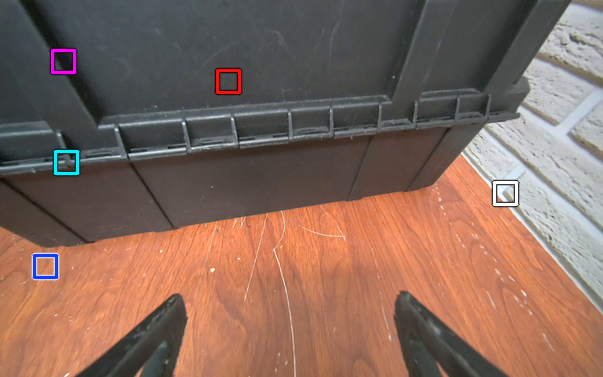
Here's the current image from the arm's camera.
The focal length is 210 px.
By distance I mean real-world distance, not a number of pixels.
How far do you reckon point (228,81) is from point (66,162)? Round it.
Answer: 9 cm
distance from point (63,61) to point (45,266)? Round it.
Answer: 17 cm
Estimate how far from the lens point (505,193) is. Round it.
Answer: 30 cm
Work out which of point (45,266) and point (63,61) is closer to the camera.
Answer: point (63,61)
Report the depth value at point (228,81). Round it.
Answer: 11 cm
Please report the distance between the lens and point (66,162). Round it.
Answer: 10 cm
